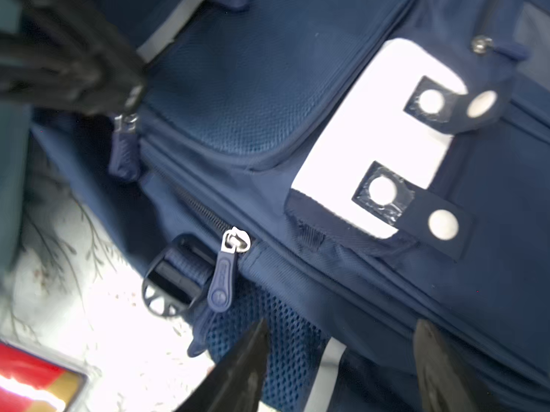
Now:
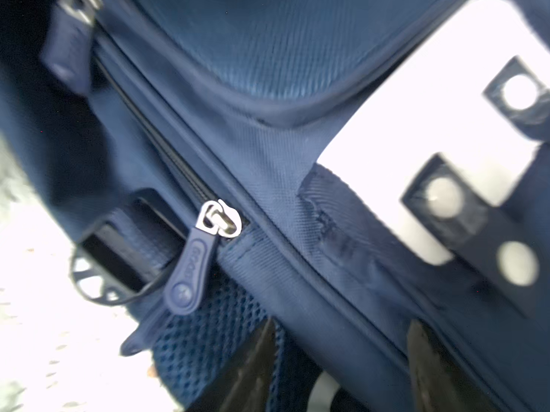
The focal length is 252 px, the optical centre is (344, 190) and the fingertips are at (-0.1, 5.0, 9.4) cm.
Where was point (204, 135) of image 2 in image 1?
[216, 187]
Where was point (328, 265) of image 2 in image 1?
[315, 256]
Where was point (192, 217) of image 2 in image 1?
[217, 244]
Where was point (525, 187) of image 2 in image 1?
[446, 169]
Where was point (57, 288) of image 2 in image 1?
[137, 316]
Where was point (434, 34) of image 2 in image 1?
[360, 78]
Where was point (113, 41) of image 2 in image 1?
[149, 140]
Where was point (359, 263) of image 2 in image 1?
[330, 249]
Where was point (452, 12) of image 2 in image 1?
[371, 59]
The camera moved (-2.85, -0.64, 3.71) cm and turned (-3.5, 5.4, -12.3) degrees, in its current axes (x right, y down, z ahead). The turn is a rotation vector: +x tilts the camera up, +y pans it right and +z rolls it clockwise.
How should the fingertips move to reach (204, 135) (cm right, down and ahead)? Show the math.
Same point in image 1: (216, 187)
Lens distortion: small
Without the rotation = (216, 187) rotated by (3.5, -5.4, 12.3) degrees = (189, 140)
Disparity in x = 189 − 204 = -15 px
Pixels from centre = 189 − 344 = -155 px
Depth = (focal length × move right − pixels from centre × move ahead) ÷ disparity = (252 × (-2.85) − (-155) × 3.71) ÷ (-15) = (-718.2 − (-575.05)) ÷ (-15) = -143.15 ÷ (-15) = 9.5 cm
Right of the camera = (x − centre x) × depth ÷ focal length = (204 − 344) × 9.5 ÷ 252 = -5.3 cm
Down from the camera = (y − centre y) × depth ÷ focal length = (135 − 190) × 9.5 ÷ 252 = -2.1 cm
Offset = (right, down, depth) − fingertips = (-5.3, -2.1, 9.5) − (-0.1, 5.0, 9.4) = (-5.2, -7.1, 0.1) cm
If I closed now, would that point be between the fingertips? no
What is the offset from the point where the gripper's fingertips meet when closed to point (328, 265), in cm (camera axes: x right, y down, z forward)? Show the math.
Same point in image 1: (315, 256)
Lens distortion: small
Without the rotation = (315, 256) rotated by (3.5, -5.4, 12.3) degrees = (279, 231)
Disparity in x = 279 − 328 = -49 px
Pixels from centre = 279 − 344 = -65 px
Depth = (focal length × move right − pixels from centre × move ahead) ÷ disparity = (252 × (-2.85) − (-65) × 3.71) ÷ (-49) = (-718.2 − (-241.15)) ÷ (-49) = -477.05 ÷ (-49) = 9.7 cm
Right of the camera ≈ -0.6 cm
Down from the camera ≈ 2.7 cm
Offset = (right, down, depth) − fingertips = (-0.6, 2.7, 9.7) − (-0.1, 5.0, 9.4) = (-0.5, -2.3, 0.3) cm
If I closed now, would that point be between the fingertips? no
